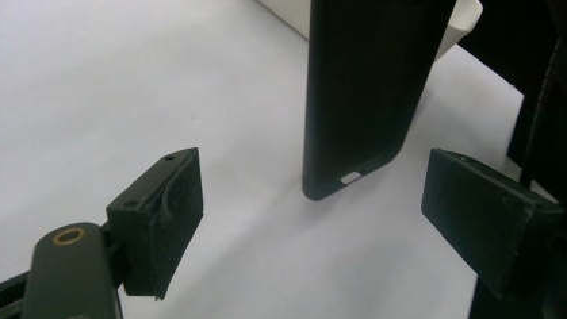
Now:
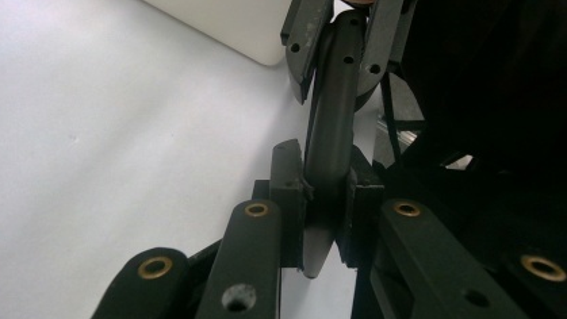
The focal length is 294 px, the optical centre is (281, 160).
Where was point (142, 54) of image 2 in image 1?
[269, 62]
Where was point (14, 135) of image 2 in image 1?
[148, 105]
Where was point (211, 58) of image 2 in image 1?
hidden
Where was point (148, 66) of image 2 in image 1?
[271, 73]
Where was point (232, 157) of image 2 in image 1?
hidden
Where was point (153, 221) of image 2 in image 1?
[245, 219]
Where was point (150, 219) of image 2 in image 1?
[243, 217]
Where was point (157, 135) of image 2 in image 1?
[267, 137]
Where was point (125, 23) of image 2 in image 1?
[260, 34]
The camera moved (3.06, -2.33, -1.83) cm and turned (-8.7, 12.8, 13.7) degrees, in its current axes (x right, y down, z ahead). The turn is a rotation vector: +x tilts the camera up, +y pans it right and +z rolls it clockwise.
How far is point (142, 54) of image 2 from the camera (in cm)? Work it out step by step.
In image 1: (269, 62)
Lens distortion: small
Corrected for the turn = (269, 62) rotated by (8.7, -12.8, -13.7) degrees = (167, 18)
Parallax in y = 18 - 54 = -36 px
Pixels from centre = 18 - 160 = -142 px
Depth = (focal length × move down - pixels from centre × move ahead) / parallax = (294 × (-2.33) - (-142) × (-1.83)) / (-36) = (-685.02 - 259.86) / (-36) = -944.88 / (-36) = 26.2 cm
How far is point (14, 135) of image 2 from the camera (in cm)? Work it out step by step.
In image 1: (148, 105)
Lens distortion: small
Corrected for the turn = (148, 105) rotated by (8.7, -12.8, -13.7) degrees = (34, 94)
Parallax in y = 94 - 135 = -41 px
Pixels from centre = 94 - 160 = -66 px
Depth = (focal length × move down - pixels from centre × move ahead) / parallax = (294 × (-2.33) - (-66) × (-1.83)) / (-41) = (-685.02 - 120.78) / (-41) = -805.8 / (-41) = 19.7 cm
